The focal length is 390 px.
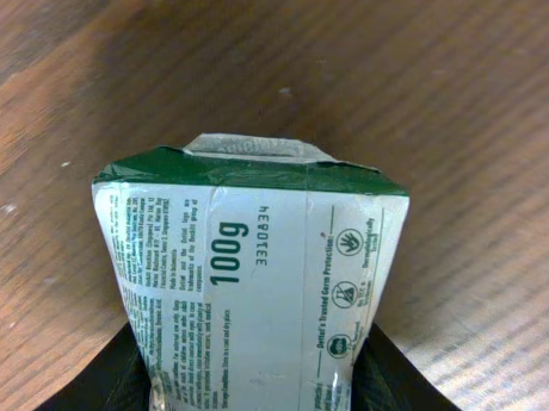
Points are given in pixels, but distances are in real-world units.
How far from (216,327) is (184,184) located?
0.089 ft

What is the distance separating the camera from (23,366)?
0.364ft

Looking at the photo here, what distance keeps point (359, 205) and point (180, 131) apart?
0.052m

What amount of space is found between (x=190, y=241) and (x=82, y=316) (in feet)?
0.200

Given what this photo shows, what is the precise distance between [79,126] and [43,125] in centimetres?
1.0

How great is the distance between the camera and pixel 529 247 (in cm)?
9.5

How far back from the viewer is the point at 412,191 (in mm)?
95

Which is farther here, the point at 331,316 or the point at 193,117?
the point at 193,117

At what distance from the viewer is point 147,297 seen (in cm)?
7.0

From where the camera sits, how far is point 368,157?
0.094m

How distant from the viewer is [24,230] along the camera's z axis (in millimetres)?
103

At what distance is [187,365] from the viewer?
0.073m

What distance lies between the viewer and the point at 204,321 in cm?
7.1

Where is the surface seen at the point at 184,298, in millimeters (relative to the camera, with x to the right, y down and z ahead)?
(-17, 17, 70)

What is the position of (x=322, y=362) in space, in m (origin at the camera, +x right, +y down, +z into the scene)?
(0.009, 0.029, 0.073)

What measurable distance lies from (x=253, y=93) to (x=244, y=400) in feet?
0.222

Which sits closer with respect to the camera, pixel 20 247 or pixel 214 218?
pixel 214 218

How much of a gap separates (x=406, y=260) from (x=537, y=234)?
3.1 centimetres

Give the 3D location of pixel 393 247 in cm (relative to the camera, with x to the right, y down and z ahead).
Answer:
(2.1, 0.7, 6.9)

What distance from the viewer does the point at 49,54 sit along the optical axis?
9.5 centimetres
